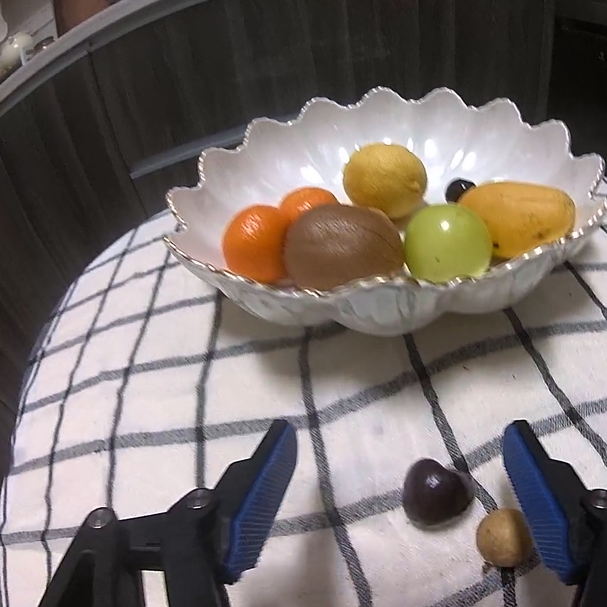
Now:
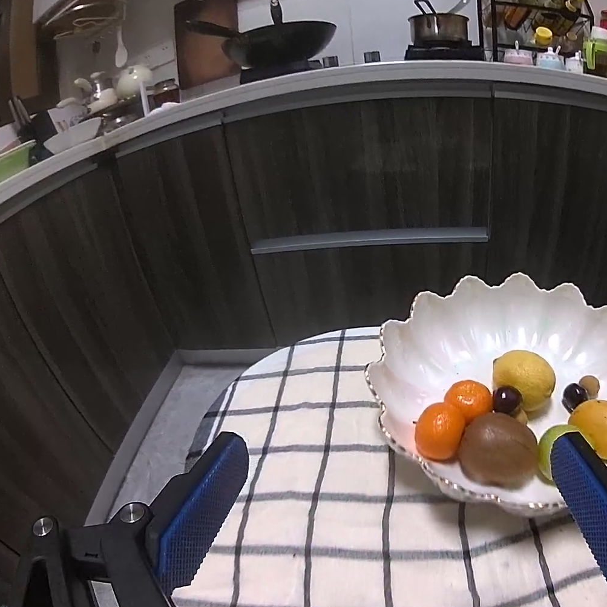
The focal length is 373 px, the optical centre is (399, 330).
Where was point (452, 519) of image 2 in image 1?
[291, 370]
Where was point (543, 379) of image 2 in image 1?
[401, 165]
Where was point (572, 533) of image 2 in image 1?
[485, 372]
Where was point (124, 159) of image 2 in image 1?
[2, 120]
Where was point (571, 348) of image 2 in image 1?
[457, 154]
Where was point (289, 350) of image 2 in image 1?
[133, 232]
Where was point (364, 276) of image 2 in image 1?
hidden
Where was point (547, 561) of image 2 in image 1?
[448, 417]
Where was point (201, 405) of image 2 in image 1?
hidden
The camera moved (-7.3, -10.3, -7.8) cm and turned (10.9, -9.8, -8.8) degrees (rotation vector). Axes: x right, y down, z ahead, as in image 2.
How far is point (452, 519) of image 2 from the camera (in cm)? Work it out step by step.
Match in image 1: (291, 370)
Lens distortion: too large to triangulate
Estimated depth ≈ 27.3 cm
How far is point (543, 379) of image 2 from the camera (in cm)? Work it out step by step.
Match in image 1: (401, 165)
Lens distortion: too large to triangulate
Estimated depth ≈ 31.7 cm
